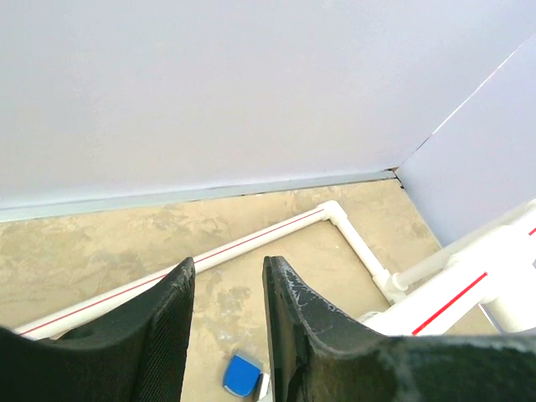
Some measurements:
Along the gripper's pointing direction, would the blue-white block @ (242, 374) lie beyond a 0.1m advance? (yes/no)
No
